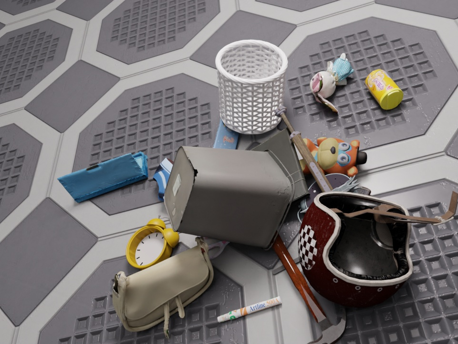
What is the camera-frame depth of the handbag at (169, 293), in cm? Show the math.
Edges: (115, 312), (213, 269)
Actual span parallel to the image plane ~ 23.5 cm
Span in the image = sqrt((213 - 115)**2 + (312 - 269)**2) = 107 px
Focal length ~ 440 px
Distance from the camera = focal length * actual span / span in the image = 440 * 23.5 / 107 = 96.6 cm
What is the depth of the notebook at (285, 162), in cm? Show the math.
Edges: (269, 137), (307, 195)
Actual span parallel to the image plane ~ 17.6 cm
Span in the image = sqrt((307 - 269)**2 + (195 - 137)**2) = 69 px
Distance from the camera = focal length * actual span / span in the image = 440 * 17.6 / 69 = 112.2 cm
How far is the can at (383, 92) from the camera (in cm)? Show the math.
Edges: (371, 71), (397, 106)
Actual span parallel to the image plane ~ 11.8 cm
Span in the image = sqrt((397 - 371)**2 + (106 - 71)**2) = 44 px
Distance from the camera = focal length * actual span / span in the image = 440 * 11.8 / 44 = 118.0 cm
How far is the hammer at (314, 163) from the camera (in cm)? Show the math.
Edges: (278, 108), (363, 192)
Actual span parallel to the image plane ~ 29.0 cm
Span in the image = sqrt((363 - 278)**2 + (192 - 108)**2) = 120 px
Distance from the camera = focal length * actual span / span in the image = 440 * 29.0 / 120 = 106.3 cm
